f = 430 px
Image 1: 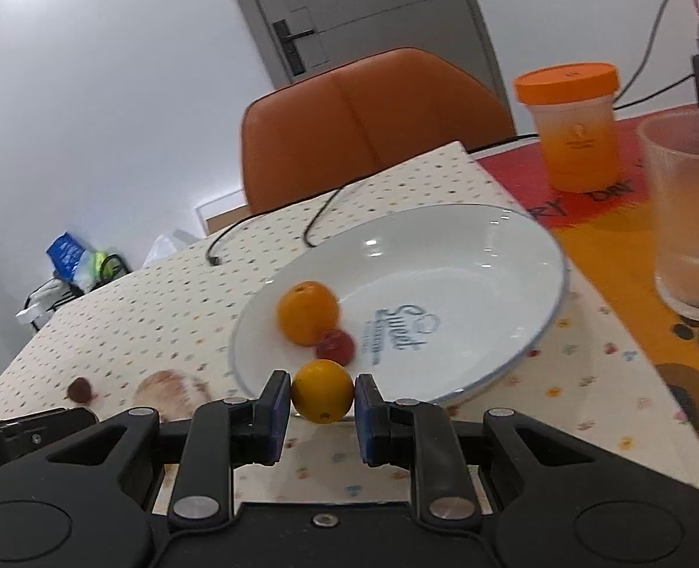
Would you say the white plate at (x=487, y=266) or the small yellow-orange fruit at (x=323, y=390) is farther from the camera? white plate
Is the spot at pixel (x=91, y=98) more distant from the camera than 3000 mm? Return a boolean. False
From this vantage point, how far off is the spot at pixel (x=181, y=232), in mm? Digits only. 1815
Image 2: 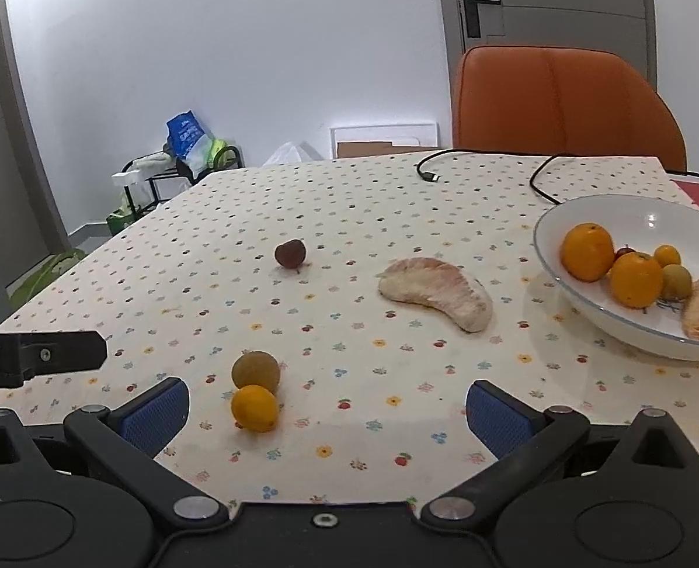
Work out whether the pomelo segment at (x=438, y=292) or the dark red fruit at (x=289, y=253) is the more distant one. dark red fruit
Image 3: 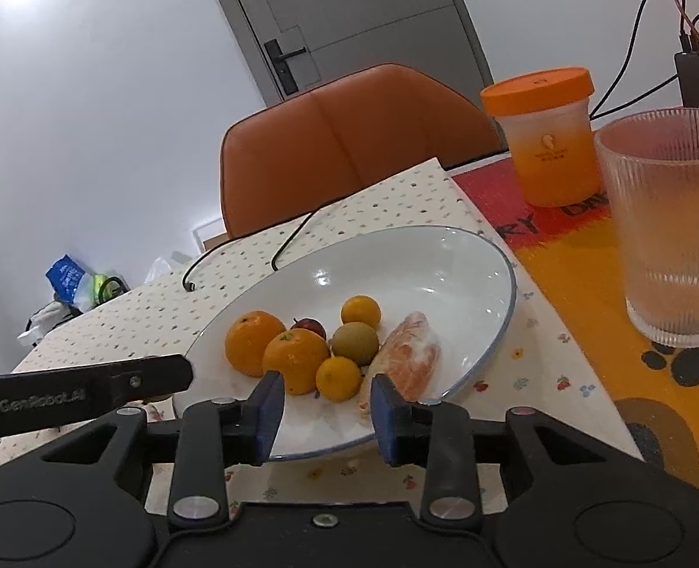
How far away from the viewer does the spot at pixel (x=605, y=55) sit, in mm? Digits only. 747
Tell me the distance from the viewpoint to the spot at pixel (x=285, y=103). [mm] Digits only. 712
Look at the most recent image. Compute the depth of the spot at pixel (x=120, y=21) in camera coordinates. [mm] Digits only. 1380
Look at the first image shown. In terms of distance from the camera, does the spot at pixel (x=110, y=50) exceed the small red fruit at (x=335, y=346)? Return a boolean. True
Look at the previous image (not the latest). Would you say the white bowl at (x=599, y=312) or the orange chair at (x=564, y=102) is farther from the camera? orange chair
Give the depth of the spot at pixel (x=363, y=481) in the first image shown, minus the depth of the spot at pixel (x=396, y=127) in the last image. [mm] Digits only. -511
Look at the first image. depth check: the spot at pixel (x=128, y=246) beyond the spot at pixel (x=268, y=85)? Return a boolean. True
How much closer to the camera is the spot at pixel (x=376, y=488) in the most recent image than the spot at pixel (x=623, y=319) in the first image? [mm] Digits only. 36
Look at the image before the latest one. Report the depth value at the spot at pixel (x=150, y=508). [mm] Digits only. 55
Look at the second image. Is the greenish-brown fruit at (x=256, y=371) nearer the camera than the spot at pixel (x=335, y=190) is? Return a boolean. True
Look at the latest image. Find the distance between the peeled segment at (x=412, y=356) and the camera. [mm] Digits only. 207
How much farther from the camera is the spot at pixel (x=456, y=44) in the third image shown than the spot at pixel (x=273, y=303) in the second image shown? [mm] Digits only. 1160
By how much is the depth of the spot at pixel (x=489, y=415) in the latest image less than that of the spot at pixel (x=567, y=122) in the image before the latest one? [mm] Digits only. 475
